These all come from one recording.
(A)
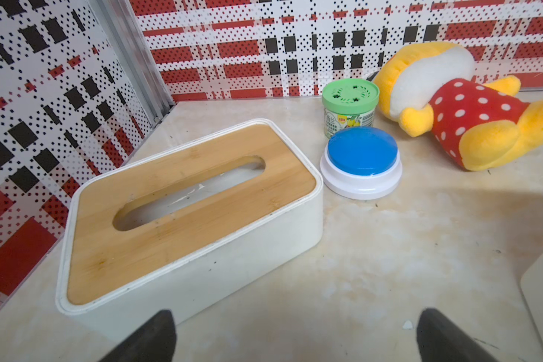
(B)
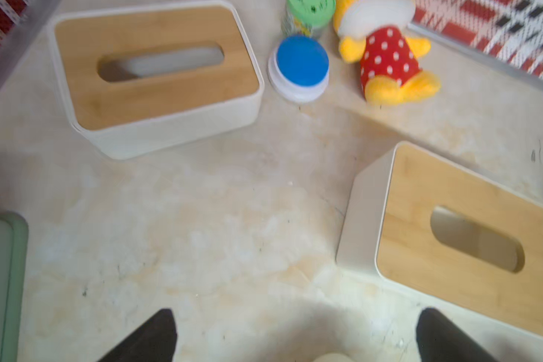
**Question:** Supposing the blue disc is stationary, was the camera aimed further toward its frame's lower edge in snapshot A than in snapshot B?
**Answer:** no

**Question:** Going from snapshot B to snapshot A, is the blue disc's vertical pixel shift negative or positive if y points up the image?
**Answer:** negative

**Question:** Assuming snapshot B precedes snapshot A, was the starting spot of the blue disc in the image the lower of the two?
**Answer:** no

